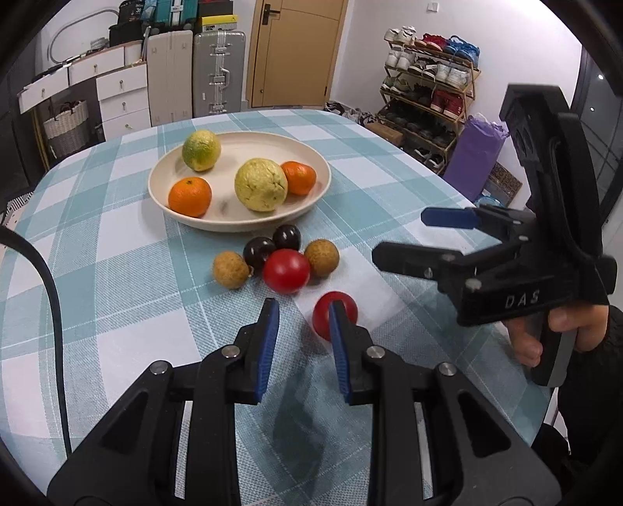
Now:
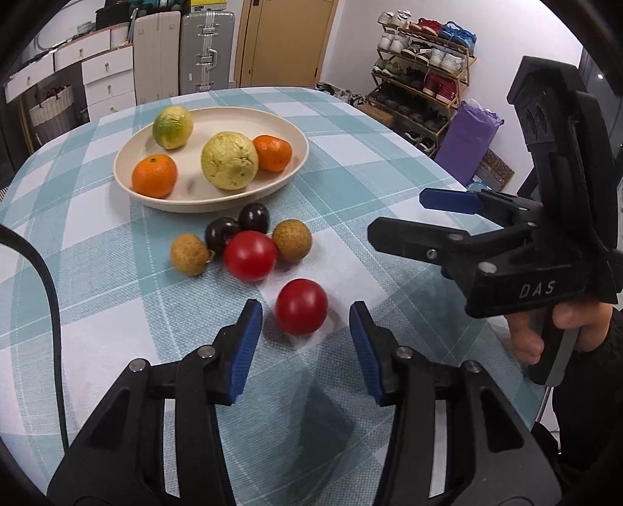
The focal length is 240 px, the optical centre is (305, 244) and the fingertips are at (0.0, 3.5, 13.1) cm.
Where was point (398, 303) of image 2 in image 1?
[415, 311]
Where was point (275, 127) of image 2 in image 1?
[297, 151]
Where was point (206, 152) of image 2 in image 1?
[240, 177]
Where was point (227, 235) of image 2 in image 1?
[264, 253]
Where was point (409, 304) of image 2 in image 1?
[424, 312]
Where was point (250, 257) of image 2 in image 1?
[287, 272]
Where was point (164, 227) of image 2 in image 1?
[201, 244]
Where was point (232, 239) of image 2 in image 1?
[269, 256]
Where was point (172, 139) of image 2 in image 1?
[202, 162]
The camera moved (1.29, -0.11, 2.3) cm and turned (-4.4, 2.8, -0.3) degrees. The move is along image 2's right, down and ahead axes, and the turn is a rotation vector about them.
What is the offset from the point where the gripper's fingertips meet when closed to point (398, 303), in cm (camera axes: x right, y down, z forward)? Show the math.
In image 1: (415, 311)
Lens distortion: too large to triangulate
Estimated depth ≈ 15.4 cm
Right of the camera ≈ 6.5 cm
Down from the camera ≈ 4.1 cm
From the fingertips = (right, down, depth) - fingertips = (6.5, 4.1, 15.4) - (0.0, 3.5, 13.1) = (6.5, 0.6, 2.3) cm
Between the fingers? no
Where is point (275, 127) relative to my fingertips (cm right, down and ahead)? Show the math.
In image 1: (297, 151)
Lens distortion: too large to triangulate
Estimated depth ≈ 26.5 cm
Right of the camera ≈ -3.7 cm
Down from the camera ≈ -14.2 cm
From the fingertips = (right, down, depth) - fingertips = (-3.7, -14.2, 26.5) - (0.0, 3.5, 13.1) = (-3.7, -17.7, 13.4) cm
Between the fingers? no
